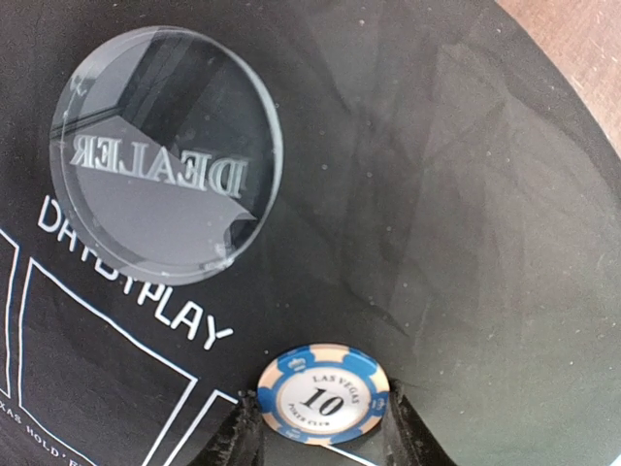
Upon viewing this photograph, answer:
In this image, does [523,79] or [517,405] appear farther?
[517,405]

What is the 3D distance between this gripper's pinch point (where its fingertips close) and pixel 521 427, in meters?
0.081

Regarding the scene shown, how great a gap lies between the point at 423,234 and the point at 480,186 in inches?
0.80

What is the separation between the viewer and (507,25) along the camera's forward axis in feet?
0.217

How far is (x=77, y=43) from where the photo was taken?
6.1 cm

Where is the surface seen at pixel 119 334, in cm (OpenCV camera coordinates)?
(-6.2, 2.8, 8.6)

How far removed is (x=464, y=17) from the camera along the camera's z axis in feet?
0.218

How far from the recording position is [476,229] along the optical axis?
0.257 ft

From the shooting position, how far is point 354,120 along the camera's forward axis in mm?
72

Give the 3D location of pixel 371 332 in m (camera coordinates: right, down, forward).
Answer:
(0.014, 0.024, 0.084)

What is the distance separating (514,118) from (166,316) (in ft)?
0.363

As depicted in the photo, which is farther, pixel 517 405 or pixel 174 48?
pixel 517 405

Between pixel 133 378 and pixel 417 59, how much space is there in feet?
0.414

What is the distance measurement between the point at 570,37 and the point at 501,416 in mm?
129

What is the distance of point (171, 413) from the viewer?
3.67 inches

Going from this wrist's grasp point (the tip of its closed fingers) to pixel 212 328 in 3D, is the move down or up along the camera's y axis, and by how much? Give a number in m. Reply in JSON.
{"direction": "up", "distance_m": 0.029}

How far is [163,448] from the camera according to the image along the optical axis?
0.098 meters

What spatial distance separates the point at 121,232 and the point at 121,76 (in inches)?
1.65

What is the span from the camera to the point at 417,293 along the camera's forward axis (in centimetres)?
8.1

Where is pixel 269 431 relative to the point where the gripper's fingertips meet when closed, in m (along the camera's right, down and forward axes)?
(-0.017, 0.010, 0.001)

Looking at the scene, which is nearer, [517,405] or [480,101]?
[480,101]

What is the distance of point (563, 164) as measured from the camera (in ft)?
0.247

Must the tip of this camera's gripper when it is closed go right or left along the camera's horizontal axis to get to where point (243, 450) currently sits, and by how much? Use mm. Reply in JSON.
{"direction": "left", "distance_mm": 19}

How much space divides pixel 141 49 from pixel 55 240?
0.202 ft

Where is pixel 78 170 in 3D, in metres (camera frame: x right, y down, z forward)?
(-0.067, -0.020, 0.072)
